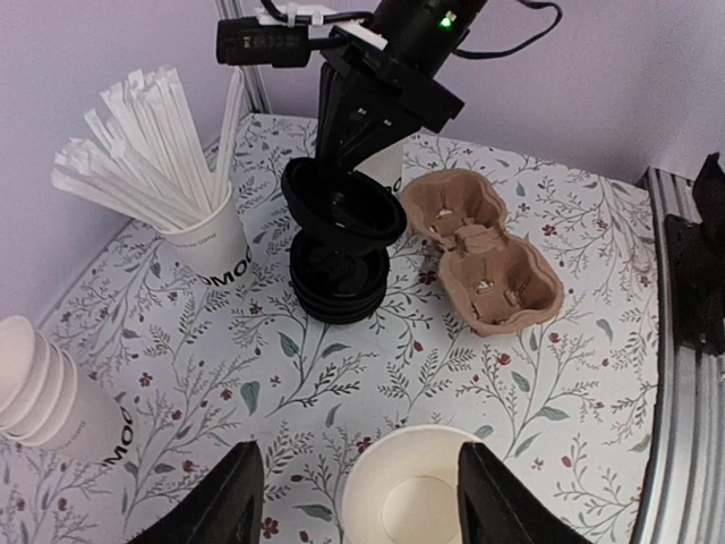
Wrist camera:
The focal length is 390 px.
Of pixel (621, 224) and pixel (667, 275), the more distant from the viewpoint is pixel (621, 224).
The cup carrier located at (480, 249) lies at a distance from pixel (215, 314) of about 11.1 inches.
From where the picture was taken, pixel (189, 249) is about 13.6 inches away.
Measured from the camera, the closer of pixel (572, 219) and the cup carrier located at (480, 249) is the cup carrier located at (480, 249).
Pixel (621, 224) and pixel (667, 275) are 3.6 inches apart.
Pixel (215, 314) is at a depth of 15.5 inches.
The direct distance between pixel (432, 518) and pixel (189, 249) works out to 12.4 inches.
